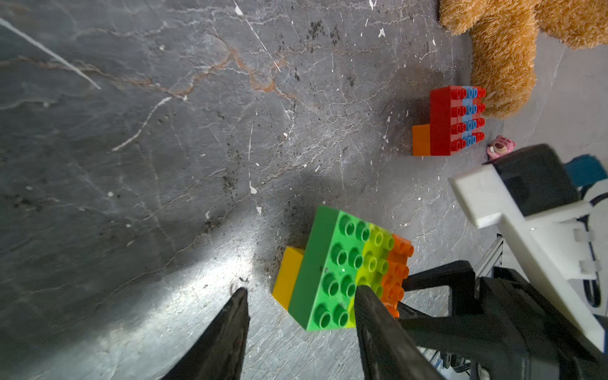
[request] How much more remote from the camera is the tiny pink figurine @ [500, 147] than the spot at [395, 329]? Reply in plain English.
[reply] Around 352 millimetres, I think.
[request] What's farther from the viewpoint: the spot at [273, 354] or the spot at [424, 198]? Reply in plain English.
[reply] The spot at [424, 198] is more distant.
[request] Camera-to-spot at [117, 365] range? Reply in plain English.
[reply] Estimated at 97 millimetres.
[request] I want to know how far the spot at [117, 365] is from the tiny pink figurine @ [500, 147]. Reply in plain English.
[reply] Approximately 586 millimetres.
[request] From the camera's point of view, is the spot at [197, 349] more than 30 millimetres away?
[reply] yes
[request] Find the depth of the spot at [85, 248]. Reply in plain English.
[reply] Close to 88 millimetres.
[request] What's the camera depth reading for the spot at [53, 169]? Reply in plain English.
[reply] Maybe 81 millimetres.
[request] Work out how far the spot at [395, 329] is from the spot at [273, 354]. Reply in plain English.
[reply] Somewhere around 121 millimetres.
